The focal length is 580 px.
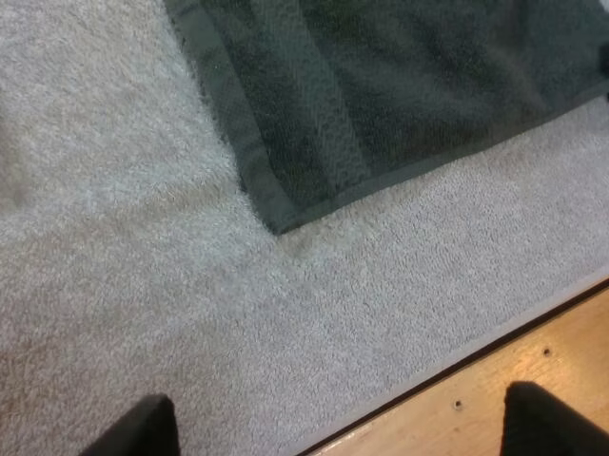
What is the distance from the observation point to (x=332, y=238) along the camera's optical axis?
12.53 inches

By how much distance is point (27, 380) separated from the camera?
0.885 feet

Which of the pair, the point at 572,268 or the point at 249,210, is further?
the point at 572,268

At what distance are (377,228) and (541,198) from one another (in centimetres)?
11.0

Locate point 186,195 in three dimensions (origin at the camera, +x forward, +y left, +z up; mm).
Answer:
(298, 67, 22)

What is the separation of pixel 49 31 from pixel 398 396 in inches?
10.24

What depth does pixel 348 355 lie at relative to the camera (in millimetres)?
315

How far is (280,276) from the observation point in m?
0.308

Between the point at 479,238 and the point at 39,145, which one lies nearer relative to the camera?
the point at 39,145

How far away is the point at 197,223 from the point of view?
298 millimetres

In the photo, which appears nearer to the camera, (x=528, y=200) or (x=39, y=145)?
(x=39, y=145)

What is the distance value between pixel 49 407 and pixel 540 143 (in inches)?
12.19

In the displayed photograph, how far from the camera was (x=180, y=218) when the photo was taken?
0.296m

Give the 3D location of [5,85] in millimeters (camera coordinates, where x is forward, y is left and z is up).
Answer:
(278, 149, 73)

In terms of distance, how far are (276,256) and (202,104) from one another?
3.51 inches

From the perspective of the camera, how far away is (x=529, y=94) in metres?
0.362

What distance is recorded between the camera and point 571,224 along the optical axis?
363mm

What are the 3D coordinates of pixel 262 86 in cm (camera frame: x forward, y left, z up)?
(30.5, 2.9, 8.0)

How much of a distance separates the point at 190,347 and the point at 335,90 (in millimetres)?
159

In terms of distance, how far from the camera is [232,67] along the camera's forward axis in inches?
11.86

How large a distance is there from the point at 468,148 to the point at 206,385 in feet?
0.660
